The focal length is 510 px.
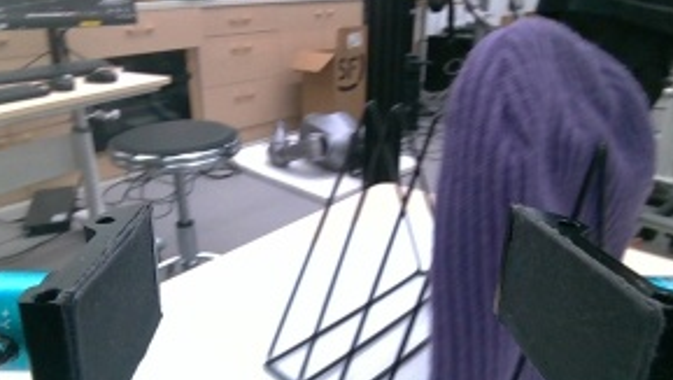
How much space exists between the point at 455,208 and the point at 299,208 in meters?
1.951

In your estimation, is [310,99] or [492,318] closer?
[492,318]

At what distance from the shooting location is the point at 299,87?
3.219 metres

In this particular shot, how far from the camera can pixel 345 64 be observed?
296.5cm

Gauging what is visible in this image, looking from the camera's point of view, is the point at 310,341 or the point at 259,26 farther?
the point at 259,26

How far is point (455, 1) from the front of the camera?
390.4 cm

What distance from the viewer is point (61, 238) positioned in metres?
1.858

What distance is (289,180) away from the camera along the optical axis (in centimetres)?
240.0

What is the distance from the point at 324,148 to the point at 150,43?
1002 mm

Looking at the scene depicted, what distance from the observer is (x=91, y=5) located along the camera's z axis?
5.275ft

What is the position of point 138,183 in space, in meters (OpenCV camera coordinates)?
(-0.966, -0.036, 2.369)

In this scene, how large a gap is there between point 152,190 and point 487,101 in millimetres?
2322

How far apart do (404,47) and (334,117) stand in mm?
1094

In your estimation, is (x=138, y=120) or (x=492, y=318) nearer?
(x=492, y=318)

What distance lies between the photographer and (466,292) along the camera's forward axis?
22.0cm

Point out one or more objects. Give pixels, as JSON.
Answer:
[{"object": "black wire stand", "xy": [355, 283]}]

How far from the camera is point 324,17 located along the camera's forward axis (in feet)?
10.745

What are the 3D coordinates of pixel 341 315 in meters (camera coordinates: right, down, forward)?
(0.003, 0.105, 0.421)
